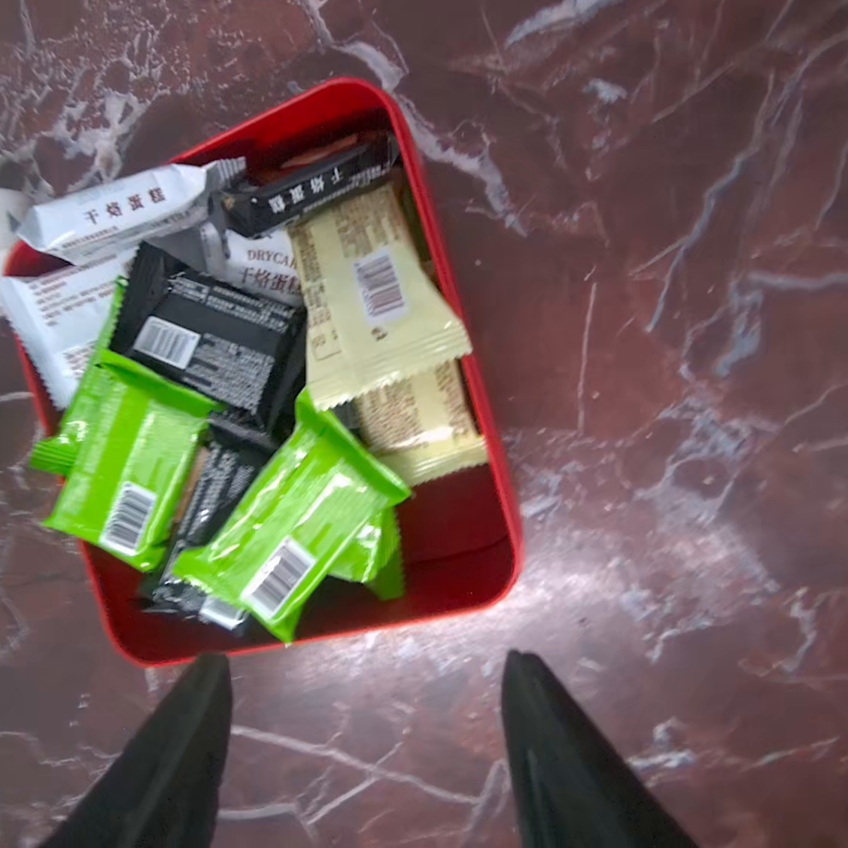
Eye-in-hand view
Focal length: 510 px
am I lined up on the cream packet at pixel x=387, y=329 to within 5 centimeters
yes
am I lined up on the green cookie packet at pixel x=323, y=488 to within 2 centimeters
no
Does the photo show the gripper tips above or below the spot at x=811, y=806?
above
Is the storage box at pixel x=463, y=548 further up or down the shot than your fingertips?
up
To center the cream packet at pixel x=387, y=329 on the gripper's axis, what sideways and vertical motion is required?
right 0.7 centimeters / up 2.8 centimeters
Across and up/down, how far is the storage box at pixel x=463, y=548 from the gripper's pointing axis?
right 4.5 centimeters / down 8.1 centimeters
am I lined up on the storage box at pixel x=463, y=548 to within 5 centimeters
no
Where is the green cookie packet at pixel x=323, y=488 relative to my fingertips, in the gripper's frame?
left 1.6 centimeters / down 2.7 centimeters / forward 9.0 centimeters
